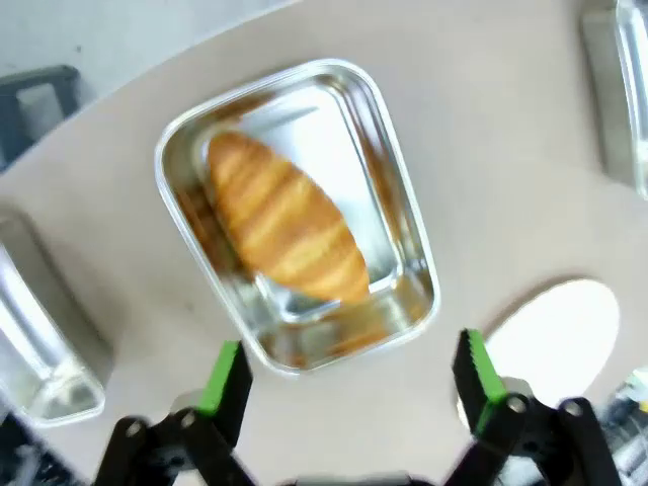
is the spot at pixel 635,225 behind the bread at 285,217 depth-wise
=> Yes.
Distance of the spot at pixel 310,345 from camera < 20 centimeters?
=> No.
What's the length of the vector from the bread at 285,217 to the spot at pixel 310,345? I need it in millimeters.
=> Roughly 104 millimeters.
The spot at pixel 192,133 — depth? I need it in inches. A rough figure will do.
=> Roughly 8 inches.
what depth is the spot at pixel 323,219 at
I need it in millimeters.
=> Roughly 220 millimeters.
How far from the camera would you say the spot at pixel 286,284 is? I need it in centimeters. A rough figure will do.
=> Roughly 23 centimeters.
